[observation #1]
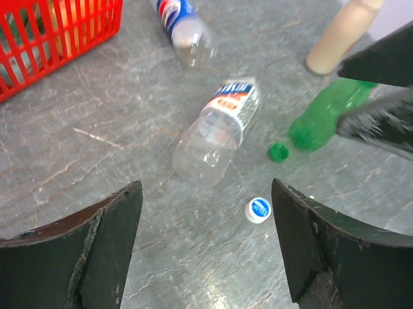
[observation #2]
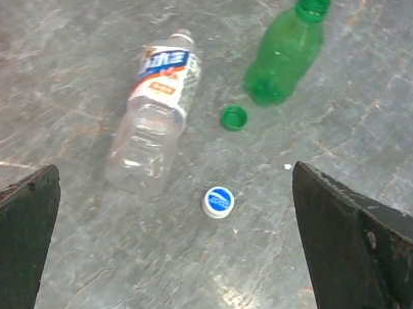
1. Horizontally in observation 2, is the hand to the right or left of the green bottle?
left
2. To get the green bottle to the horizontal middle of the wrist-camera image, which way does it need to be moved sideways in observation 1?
left
